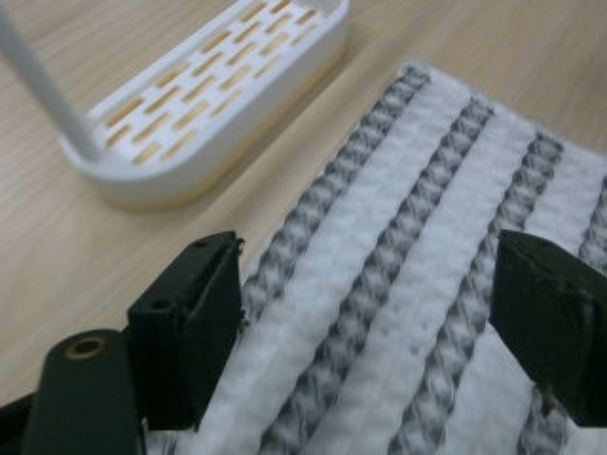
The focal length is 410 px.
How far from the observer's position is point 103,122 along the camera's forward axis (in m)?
0.192

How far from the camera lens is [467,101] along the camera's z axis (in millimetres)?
202

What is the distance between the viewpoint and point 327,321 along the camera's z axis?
0.153 meters

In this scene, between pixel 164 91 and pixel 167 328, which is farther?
pixel 164 91

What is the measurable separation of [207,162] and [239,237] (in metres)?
0.034

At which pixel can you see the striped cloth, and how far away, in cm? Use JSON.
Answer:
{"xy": [408, 285], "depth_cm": 15.9}

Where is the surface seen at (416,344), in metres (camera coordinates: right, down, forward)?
(0.041, 0.043, 0.147)

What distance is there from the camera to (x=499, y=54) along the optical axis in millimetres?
228

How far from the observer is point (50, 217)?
183 millimetres

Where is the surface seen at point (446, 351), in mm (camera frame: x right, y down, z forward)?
(52, 45, 145)

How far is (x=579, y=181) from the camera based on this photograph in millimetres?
178

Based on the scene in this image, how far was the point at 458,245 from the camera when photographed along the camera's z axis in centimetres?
16.6

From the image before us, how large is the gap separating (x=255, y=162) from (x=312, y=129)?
0.033 metres

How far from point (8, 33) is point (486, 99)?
196 millimetres

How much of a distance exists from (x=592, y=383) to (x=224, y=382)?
0.114 metres

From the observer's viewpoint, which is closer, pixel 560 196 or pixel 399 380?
pixel 399 380

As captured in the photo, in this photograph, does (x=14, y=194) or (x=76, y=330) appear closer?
(x=76, y=330)

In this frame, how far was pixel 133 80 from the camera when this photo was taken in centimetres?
20.2
